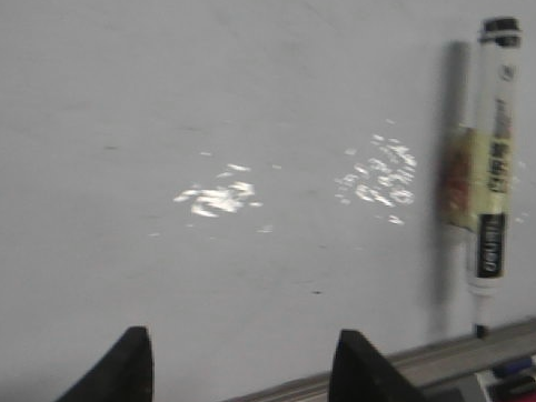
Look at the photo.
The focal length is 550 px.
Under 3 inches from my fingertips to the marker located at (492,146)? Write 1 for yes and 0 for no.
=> 0
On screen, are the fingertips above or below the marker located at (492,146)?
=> below
